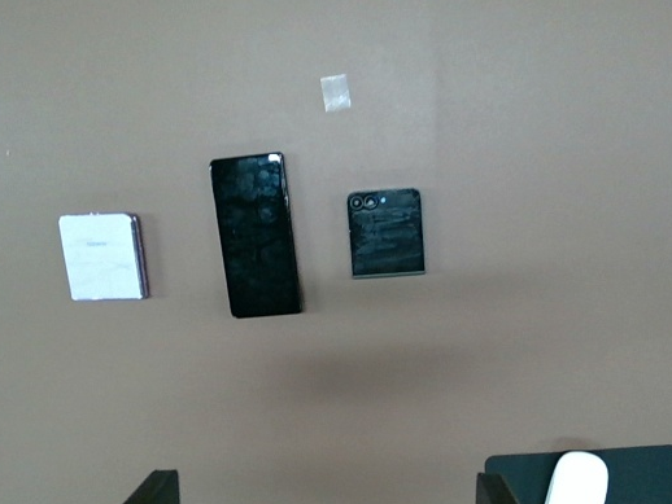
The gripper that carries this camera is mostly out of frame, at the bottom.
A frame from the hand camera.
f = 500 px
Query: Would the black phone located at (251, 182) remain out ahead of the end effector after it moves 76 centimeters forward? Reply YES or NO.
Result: NO.
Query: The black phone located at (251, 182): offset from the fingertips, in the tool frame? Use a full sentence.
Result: It's 9.4 centimeters to the left, 14.1 centimeters up and 32.3 centimeters forward in the gripper's frame.
